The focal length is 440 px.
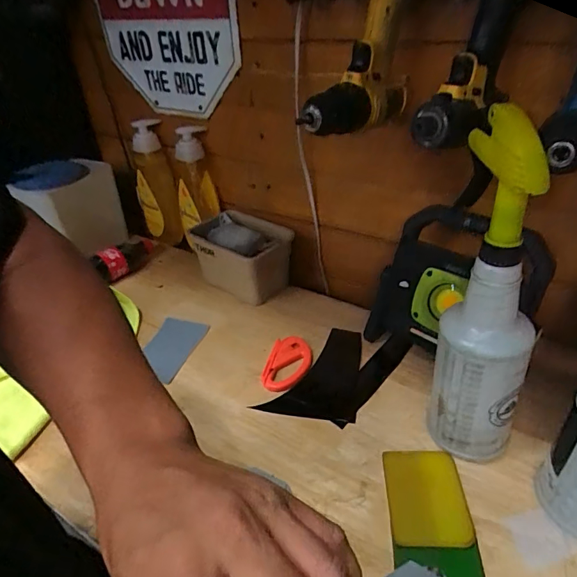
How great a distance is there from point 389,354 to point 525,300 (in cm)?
19.8

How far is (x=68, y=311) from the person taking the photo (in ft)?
0.95

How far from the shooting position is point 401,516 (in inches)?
16.78

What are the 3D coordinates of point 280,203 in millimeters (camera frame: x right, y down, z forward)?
(-14, -150, 775)

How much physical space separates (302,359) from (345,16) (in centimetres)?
43.2

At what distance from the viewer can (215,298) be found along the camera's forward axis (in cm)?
75.5

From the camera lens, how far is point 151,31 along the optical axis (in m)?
0.75

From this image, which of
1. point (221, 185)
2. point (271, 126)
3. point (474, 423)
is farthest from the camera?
point (221, 185)

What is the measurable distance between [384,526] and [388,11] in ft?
1.71

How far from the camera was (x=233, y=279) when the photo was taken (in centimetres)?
71.6

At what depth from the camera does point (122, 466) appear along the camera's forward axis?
0.22 m

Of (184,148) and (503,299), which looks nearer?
(503,299)

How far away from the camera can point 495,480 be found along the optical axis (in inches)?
17.87

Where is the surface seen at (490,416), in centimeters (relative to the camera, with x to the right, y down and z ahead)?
(19.8, 12.5, 43.0)

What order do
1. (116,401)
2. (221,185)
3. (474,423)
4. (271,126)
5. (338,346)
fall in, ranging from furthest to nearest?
(221,185)
(271,126)
(338,346)
(474,423)
(116,401)

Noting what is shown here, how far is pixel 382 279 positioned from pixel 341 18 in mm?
339

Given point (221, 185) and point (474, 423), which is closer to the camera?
point (474, 423)

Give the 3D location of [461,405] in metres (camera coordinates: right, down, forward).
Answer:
(0.171, 0.116, 0.433)

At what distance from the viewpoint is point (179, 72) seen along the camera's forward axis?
767mm

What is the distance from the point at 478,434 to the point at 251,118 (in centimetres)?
57.6

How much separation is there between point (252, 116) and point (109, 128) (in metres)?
0.40

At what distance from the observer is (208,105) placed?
2.476 ft

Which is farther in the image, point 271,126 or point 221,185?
point 221,185
